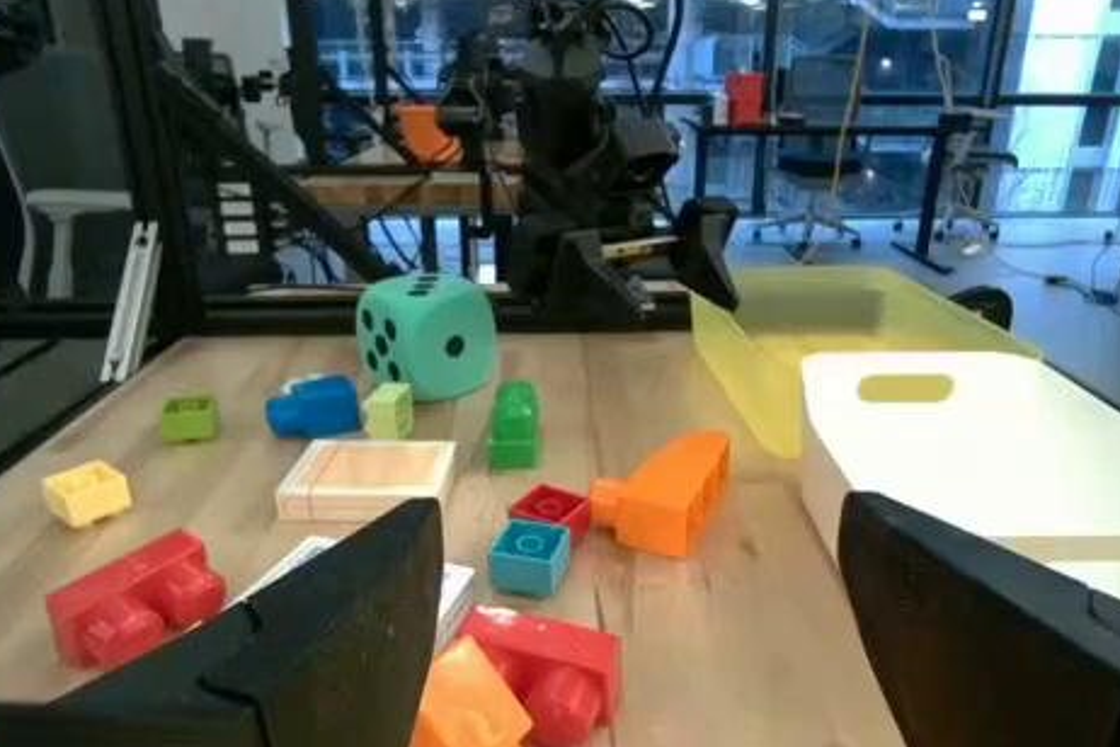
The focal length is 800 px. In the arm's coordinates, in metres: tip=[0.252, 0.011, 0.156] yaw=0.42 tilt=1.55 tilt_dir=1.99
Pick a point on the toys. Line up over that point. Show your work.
Toys: pixel (539, 556)
Going straight down, the gripper lands: below the picture
Error right in the picture ≈ -0.038 m
Error up in the picture ≈ 0.232 m
Picture right, in the arm's axes = (cos(yaw), sin(yaw)) = (cos(0.42), sin(0.42)) = (0.913, 0.408)
Picture up, in the arm's axes = (-sin(yaw), cos(yaw)) = (-0.408, 0.913)
Move = error right × picture right + error up × picture up = -0.038 × (0.913, 0.408) + 0.232 × (-0.408, 0.913) = (-0.129, 0.196) m
Target = tip + move = (0.252, 0.011) + (-0.129, 0.196) = (0.123, 0.207) m
Length of the move = √((-0.129)² + 0.196²) = 0.235 m
Already lined up (within 0.02 m)? 0.235 ≥ 0.02, so no
